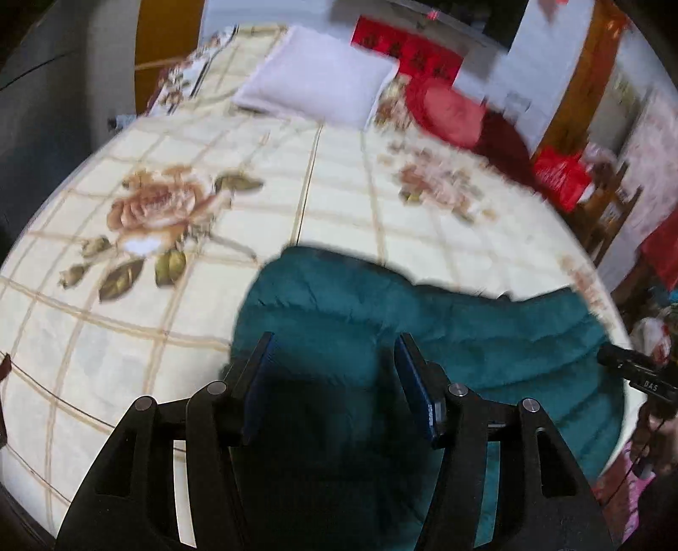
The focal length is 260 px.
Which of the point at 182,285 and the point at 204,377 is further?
the point at 182,285

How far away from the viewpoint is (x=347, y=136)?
22.98 inches

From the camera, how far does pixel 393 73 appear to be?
26.80 inches

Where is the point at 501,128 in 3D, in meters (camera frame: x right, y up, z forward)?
(0.810, 0.735, 0.939)

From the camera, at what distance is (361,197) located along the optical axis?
1.321 ft

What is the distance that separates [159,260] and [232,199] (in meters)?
0.13

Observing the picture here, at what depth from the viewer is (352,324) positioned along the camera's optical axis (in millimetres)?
162

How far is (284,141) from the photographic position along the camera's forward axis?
0.47 m

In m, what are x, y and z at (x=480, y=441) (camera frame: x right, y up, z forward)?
(0.038, -0.043, 0.051)

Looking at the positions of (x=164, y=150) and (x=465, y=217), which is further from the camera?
(x=465, y=217)

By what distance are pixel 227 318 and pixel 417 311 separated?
0.522 feet

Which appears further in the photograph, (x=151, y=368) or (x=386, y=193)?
(x=386, y=193)

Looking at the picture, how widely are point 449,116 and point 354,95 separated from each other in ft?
1.74

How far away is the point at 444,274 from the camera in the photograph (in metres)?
0.34

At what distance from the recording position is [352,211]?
1.215 feet

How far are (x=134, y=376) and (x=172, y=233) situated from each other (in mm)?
170

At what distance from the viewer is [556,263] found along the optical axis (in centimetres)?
49.0
